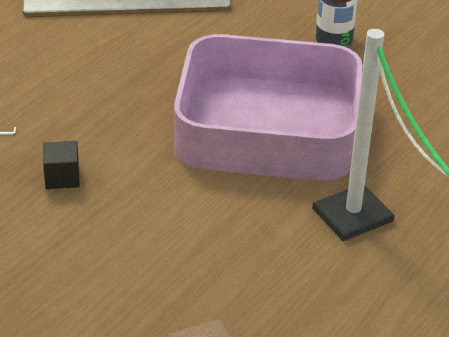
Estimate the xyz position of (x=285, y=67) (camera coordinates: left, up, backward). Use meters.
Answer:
(-0.093, 0.154, -1.875)

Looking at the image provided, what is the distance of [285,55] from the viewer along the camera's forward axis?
1.86m

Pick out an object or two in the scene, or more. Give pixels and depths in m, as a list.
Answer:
- bin (268, 102): 1.851 m

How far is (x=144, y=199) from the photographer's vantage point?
168.1 centimetres

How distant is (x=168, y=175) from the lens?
1.72 metres

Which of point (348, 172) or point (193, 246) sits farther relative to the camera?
point (348, 172)

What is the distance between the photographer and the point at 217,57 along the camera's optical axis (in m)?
1.88

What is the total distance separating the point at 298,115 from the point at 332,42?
0.18 metres

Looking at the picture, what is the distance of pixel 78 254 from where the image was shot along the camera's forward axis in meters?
1.60

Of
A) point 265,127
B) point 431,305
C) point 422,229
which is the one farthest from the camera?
point 265,127

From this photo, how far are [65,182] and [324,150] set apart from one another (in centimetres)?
35.8

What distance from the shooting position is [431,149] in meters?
1.45

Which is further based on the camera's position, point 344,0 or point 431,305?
point 344,0

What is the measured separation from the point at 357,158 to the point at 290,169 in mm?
149

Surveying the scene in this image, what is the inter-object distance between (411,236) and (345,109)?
28.1 centimetres

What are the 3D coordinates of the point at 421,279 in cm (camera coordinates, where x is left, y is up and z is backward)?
(-25.3, -14.3, -157.7)

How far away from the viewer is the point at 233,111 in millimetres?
1832

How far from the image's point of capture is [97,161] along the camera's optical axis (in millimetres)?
1740
